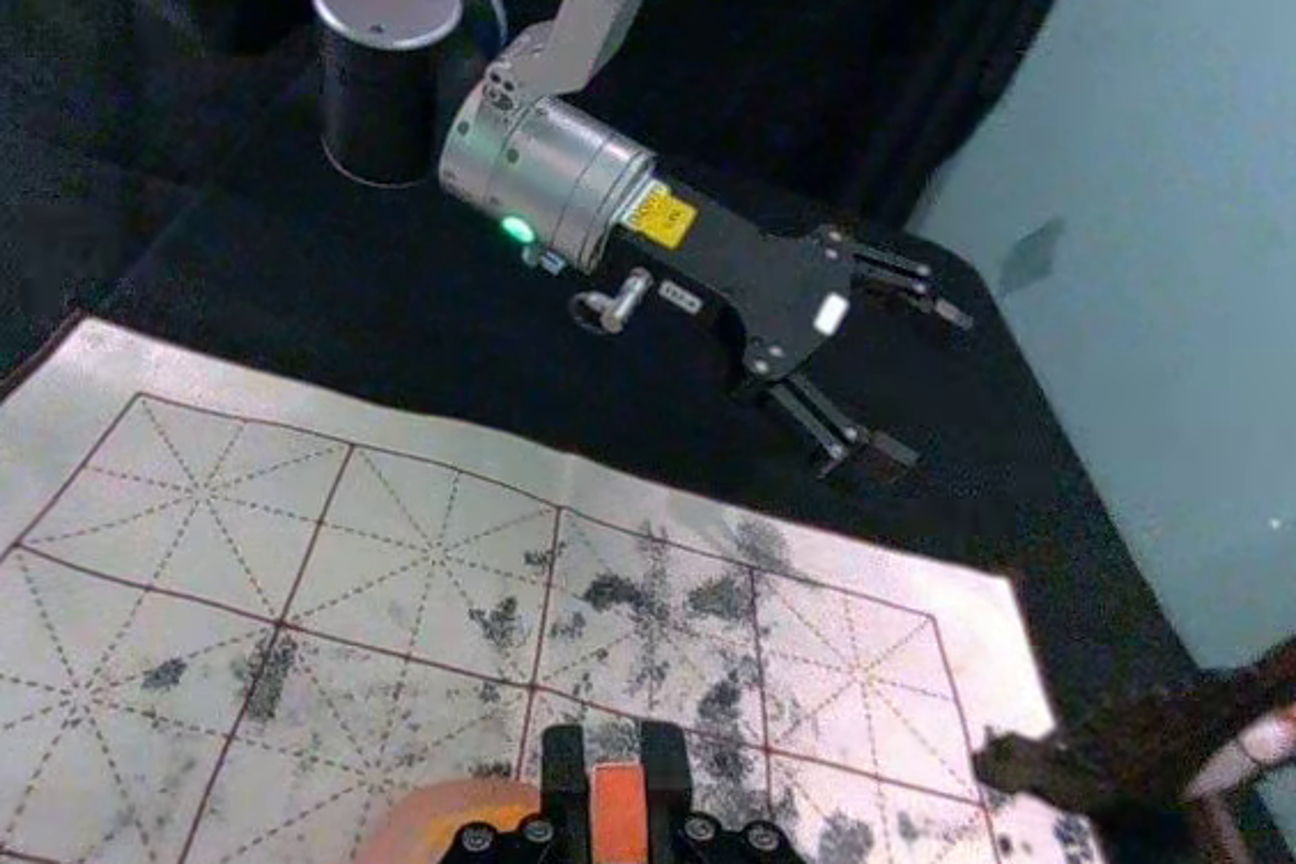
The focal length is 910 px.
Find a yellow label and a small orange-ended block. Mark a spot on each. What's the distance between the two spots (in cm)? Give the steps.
Yellow label: pixel (662, 219), depth ~ 36.6 cm
Small orange-ended block: pixel (616, 805), depth ~ 15.3 cm
Offset in the image plane ~ 15.9 cm
Depth offset = 36.6 - 15.3 = 21.3 cm
Distance = sqrt(offset in the image plane**2 + depth offset**2) = sqrt(15.9**2 + 21.3**2) = 26.6 cm
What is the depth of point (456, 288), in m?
0.532
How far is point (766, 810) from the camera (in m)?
0.344
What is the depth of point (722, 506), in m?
0.463
